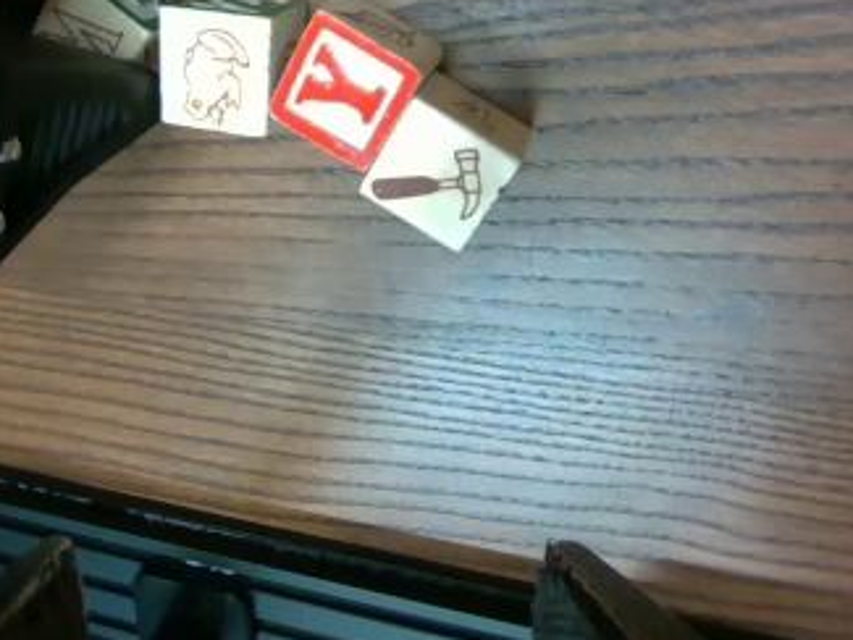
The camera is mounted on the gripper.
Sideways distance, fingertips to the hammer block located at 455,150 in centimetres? 3.5 centimetres right.
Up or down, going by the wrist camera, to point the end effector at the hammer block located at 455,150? Up.
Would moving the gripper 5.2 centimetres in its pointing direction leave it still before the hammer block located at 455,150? Yep.
